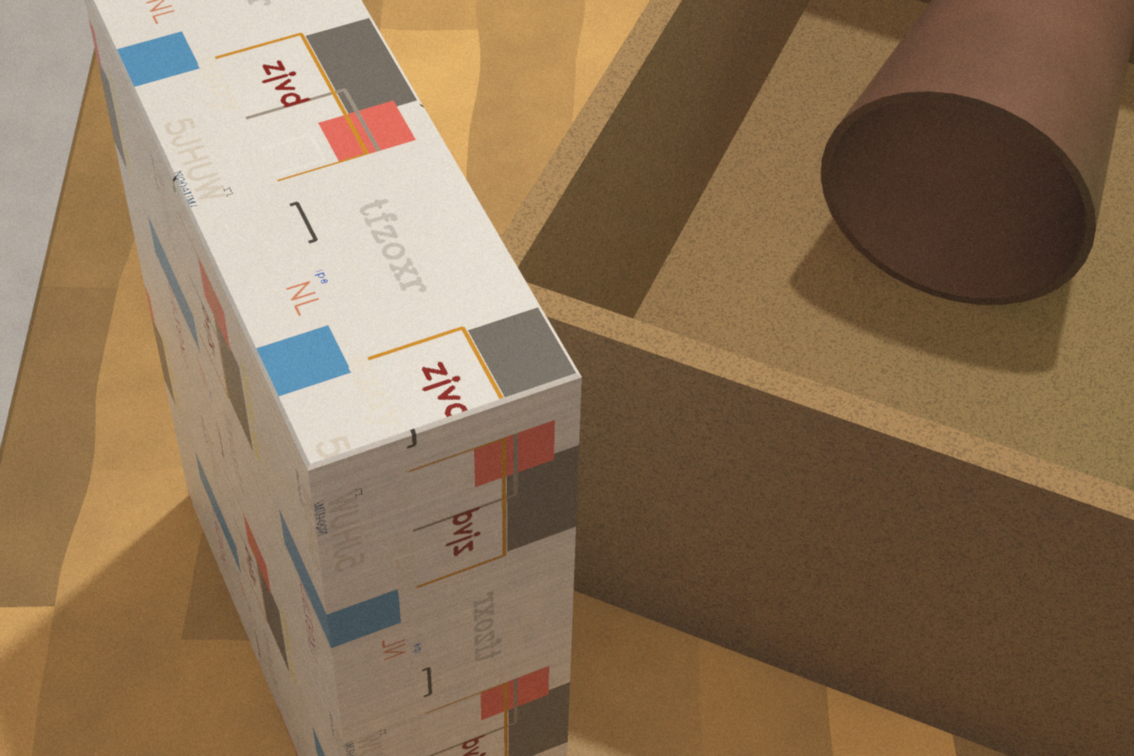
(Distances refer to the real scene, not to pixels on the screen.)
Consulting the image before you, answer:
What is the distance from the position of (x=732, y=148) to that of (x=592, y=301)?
133 millimetres

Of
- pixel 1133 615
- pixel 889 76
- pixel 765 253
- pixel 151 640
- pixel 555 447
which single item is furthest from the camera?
pixel 765 253

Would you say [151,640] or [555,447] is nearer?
[555,447]

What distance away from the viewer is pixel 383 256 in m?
0.429

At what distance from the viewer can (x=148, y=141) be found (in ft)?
1.510

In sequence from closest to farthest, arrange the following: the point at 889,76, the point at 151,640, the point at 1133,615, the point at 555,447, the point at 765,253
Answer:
the point at 555,447
the point at 1133,615
the point at 151,640
the point at 889,76
the point at 765,253

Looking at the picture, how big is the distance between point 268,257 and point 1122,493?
0.211 metres

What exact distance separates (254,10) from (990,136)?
1.077 feet

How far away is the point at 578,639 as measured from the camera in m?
0.610

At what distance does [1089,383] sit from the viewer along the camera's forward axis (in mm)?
669

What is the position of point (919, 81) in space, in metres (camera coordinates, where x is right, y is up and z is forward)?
(0.107, 0.090, 0.635)

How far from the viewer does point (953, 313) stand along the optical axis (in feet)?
2.252

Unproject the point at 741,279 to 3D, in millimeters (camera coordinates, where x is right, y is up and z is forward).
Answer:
(58, 33, 694)

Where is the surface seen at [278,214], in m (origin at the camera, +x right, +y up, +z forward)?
(-0.060, 0.034, 0.436)

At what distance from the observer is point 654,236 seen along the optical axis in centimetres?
67.2

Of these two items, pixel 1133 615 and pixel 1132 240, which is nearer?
pixel 1133 615

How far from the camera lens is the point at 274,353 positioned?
41.3 centimetres

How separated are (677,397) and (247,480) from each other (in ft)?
0.369

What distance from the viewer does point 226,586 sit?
0.619m

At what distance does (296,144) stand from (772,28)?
32.3 centimetres

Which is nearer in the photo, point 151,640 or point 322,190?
point 322,190

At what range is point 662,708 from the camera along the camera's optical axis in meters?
0.596

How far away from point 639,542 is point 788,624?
4.8cm
